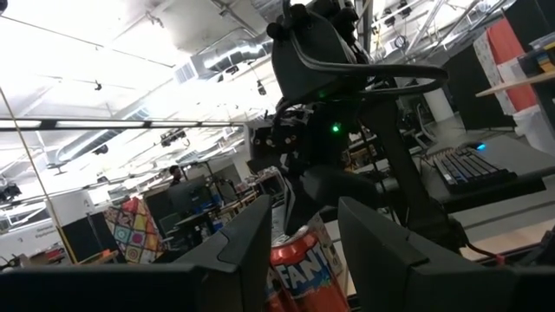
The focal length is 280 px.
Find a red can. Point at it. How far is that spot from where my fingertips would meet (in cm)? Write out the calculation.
Where the fingertips would meet: pixel (306, 207), depth ≈ 11.0 cm
Red can: pixel (297, 258), depth ≈ 32.0 cm
Forward = object depth - fingertip depth = 32.0 - 11.0 = 21.0 cm
Right of the fingertips ≈ 1.0 cm
Down from the fingertips ≈ 9.5 cm
Straight-line distance = √(forward² + right² + down²) = √(21.0² + 1.0² + 9.5²) = 23.1 cm
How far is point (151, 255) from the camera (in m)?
5.00
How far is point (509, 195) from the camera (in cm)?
73.5
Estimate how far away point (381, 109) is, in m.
0.51
